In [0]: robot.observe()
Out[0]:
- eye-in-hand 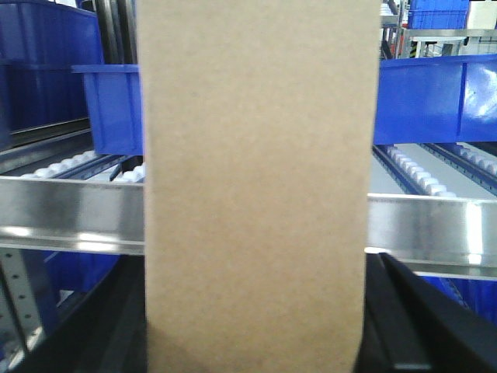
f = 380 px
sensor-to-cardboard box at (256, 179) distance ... 7.7 cm
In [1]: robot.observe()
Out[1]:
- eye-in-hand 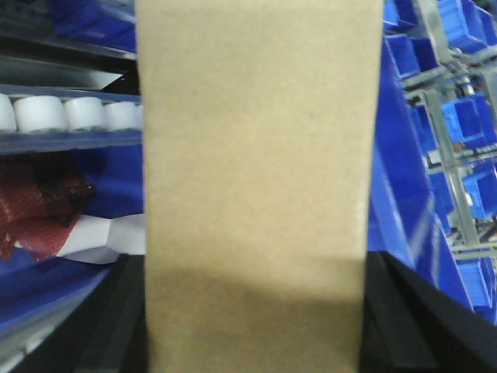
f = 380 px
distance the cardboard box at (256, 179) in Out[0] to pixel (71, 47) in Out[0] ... 117.3 cm
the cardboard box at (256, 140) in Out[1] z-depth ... 7.6 cm
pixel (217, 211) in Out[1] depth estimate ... 7.9 cm
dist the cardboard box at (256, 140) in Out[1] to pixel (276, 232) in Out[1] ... 2.1 cm
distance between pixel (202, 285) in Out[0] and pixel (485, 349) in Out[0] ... 5.2 cm
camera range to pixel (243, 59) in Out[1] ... 7.5 cm
